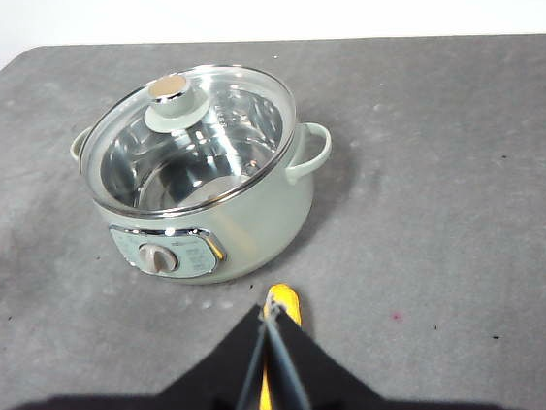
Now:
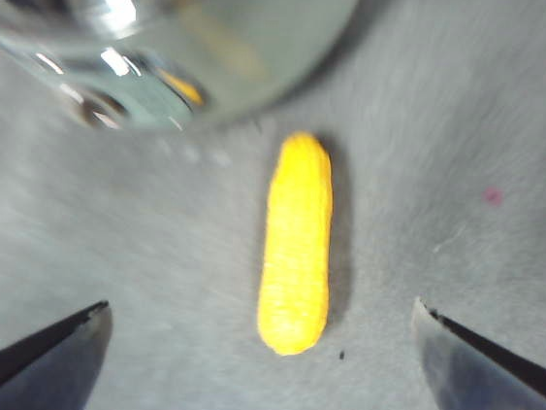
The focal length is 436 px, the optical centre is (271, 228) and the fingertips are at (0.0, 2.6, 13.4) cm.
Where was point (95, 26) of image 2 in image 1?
[168, 212]
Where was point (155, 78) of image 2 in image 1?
[201, 239]
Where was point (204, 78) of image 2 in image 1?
[225, 243]
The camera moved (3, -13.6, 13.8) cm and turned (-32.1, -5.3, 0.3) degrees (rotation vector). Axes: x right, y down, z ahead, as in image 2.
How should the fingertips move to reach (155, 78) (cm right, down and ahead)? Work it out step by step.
Same point in image 1: (201, 239)
Lens distortion: small
With the camera's turn undone = (201, 239) rotated by (32.1, 5.3, -0.3) degrees = (234, -29)
Shift in y = -29 - 78 = -107 px
Pixels from centre = -29 - 228 = -257 px
Depth = (focal length * move down - pixels from centre * move ahead) / shift = (436 * (-13.6) - (-257) * 13.8) / (-107) = (-5929.6 - (-3546.6)) / (-107) = -2383 / (-107) = 22.3 cm
Right of the camera = (x - centre x) * depth / focal length = (155 - 271) * 22.3 / 436 = -5.9 cm
Down from the camera = (y - centre y) * depth / focal length = (78 - 228) * 22.3 / 436 = -7.7 cm
From the fingertips = (right, down, depth) - fingertips = (-5.9, -7.7, 22.3) - (0.0, 2.6, 13.4) = (-5.9, -10.3, 8.9) cm
Between the fingers? no
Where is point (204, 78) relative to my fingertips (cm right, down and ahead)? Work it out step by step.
Same point in image 1: (225, 243)
Lens distortion: small
With the camera's turn undone = (225, 243) rotated by (32.1, 5.3, -0.3) degrees = (262, -24)
Shift in y = -24 - 78 = -102 px
Pixels from centre = -24 - 228 = -252 px
Depth = (focal length * move down - pixels from centre * move ahead) / shift = (436 * (-13.6) - (-252) * 13.8) / (-102) = (-5929.6 - (-3477.6)) / (-102) = -2452 / (-102) = 24.0 cm
Right of the camera = (x - centre x) * depth / focal length = (204 - 271) * 24.0 / 436 = -3.7 cm
Down from the camera = (y - centre y) * depth / focal length = (78 - 228) * 24.0 / 436 = -8.3 cm
From the fingertips = (right, down, depth) - fingertips = (-3.7, -8.3, 24.0) - (0.0, 2.6, 13.4) = (-3.7, -10.9, 10.6) cm
Between the fingers? no
